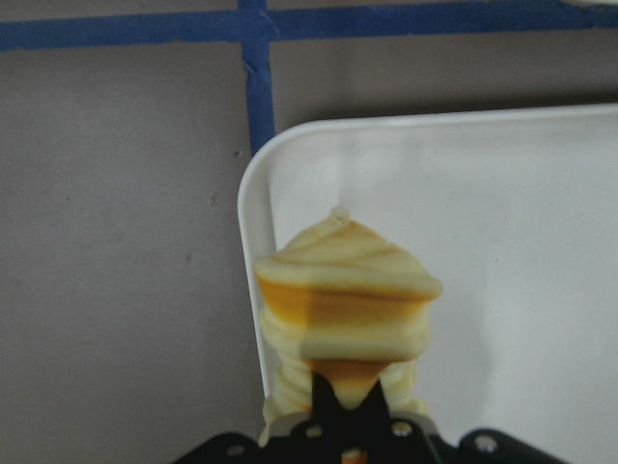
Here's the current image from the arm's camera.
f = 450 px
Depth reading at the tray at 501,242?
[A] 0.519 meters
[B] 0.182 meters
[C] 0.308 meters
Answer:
B
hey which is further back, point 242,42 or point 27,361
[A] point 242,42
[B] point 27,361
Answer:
B
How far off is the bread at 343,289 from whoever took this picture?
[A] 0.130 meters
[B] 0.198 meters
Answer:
A
